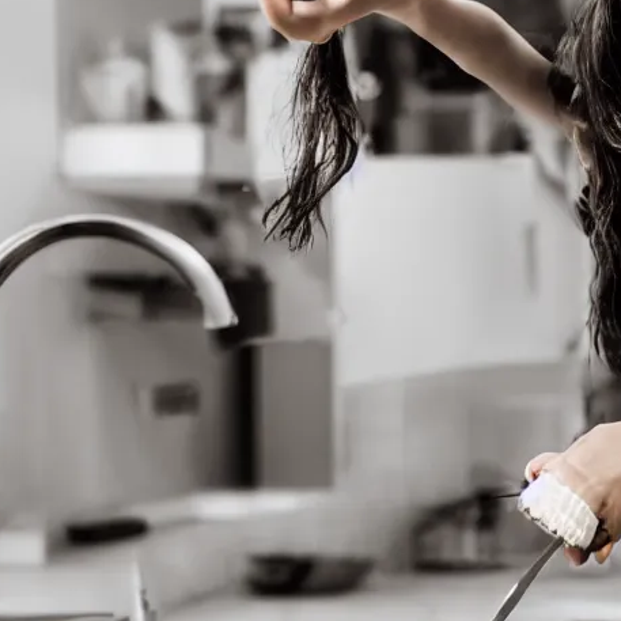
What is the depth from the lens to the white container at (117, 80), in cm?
133.9
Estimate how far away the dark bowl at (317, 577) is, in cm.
143.6
